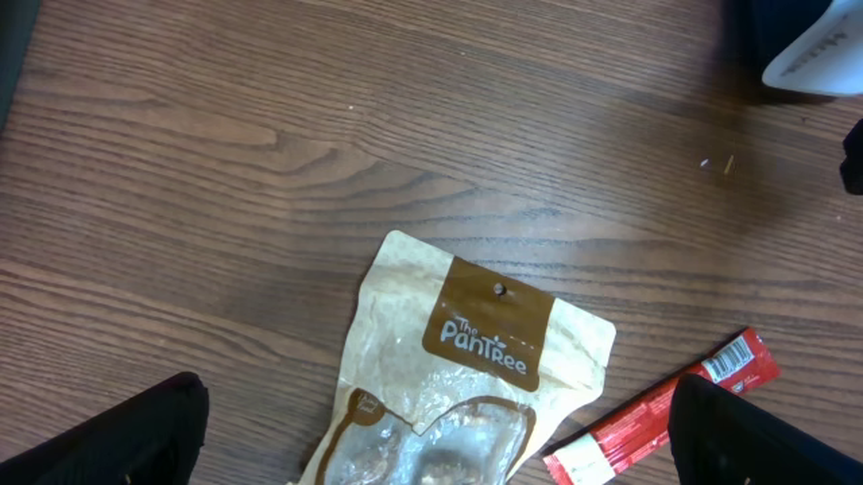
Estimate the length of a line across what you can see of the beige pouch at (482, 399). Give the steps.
True size ~ 13.5 cm
Endpoints: (343, 356), (558, 423)
Size in the image = sqrt((558 - 343)**2 + (423 - 356)**2) = 225 px
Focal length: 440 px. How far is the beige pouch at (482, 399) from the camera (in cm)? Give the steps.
Depth = focal length * true size / size in the image = 440 * 13.5 / 225 = 26.4 cm
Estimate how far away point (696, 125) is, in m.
0.29
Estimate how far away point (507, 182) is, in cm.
28.6
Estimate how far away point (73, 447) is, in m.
0.06
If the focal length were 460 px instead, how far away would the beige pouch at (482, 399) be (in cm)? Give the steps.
Depth = focal length * true size / size in the image = 460 * 13.5 / 225 = 27.6 cm
